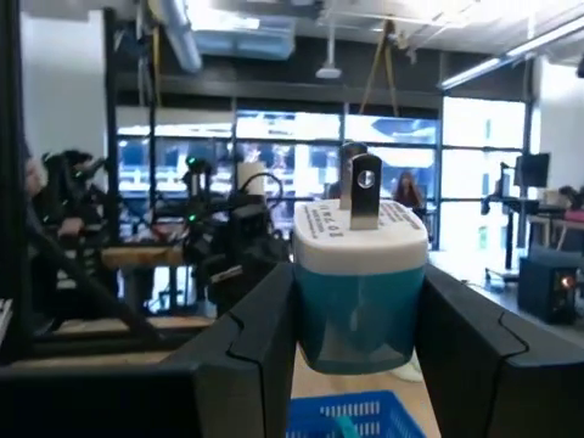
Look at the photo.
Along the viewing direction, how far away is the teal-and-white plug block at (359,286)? Depth: 3.4 inches.
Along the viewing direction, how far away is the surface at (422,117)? Depth: 165.7 inches.
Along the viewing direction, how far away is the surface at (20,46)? Depth: 27.1 inches.
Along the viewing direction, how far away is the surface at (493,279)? Depth: 138.8 inches.
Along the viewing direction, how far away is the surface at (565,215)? Depth: 124.2 inches.
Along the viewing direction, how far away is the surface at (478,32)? Depth: 150.0 inches.
